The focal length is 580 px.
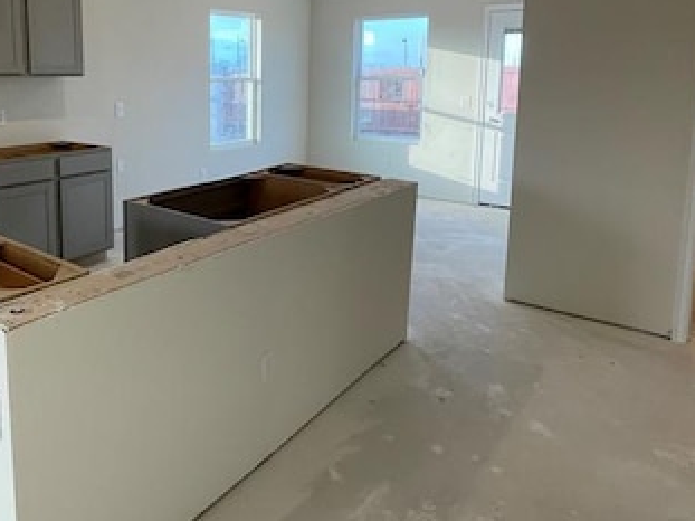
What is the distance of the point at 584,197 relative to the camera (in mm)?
3780

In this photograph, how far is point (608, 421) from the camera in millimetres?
2983

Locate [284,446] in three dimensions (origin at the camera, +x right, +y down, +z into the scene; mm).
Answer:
(-285, 713, 2513)

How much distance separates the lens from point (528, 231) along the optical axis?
3.99 metres

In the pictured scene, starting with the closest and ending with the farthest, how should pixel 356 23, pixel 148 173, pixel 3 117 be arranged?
1. pixel 3 117
2. pixel 148 173
3. pixel 356 23

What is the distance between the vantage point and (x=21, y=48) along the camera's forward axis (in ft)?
11.5

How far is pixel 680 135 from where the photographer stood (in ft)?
11.4

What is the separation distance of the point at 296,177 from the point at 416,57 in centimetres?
419

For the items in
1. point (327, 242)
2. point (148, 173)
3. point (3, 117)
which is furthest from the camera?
point (148, 173)

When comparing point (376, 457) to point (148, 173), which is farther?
point (148, 173)

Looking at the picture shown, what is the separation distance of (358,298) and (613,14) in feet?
7.06

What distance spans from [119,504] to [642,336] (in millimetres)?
3120

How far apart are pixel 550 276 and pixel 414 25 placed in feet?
12.7

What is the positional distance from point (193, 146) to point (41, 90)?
1883 mm

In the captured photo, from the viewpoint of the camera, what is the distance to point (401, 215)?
315 cm

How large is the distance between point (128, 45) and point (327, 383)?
3.62m

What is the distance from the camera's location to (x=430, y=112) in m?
6.86

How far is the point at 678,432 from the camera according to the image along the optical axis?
2.97 metres

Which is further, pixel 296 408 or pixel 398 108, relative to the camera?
pixel 398 108

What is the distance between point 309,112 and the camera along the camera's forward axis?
7555 millimetres

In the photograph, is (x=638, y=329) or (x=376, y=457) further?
(x=638, y=329)

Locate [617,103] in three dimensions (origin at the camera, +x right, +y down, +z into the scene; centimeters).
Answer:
(145, -91, 354)

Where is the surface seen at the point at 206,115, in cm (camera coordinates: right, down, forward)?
(-150, -154, 585)
